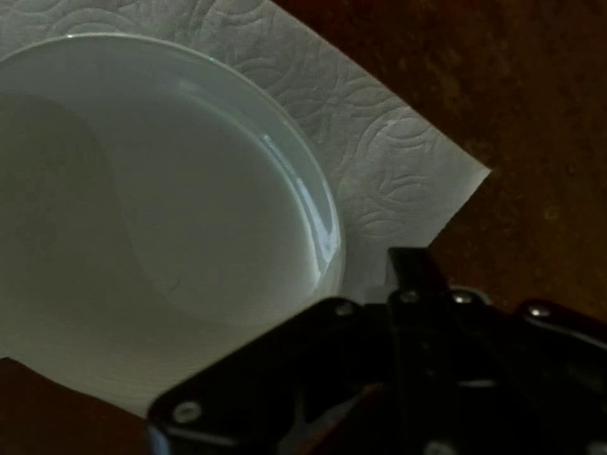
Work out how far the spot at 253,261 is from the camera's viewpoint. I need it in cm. 28.2 centimetres
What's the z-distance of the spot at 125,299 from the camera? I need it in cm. 29.5 centimetres
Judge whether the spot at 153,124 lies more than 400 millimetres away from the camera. no
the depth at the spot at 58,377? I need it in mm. 293 millimetres
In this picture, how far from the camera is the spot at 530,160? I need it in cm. 26.2 centimetres
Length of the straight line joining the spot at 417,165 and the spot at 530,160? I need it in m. 0.067 metres
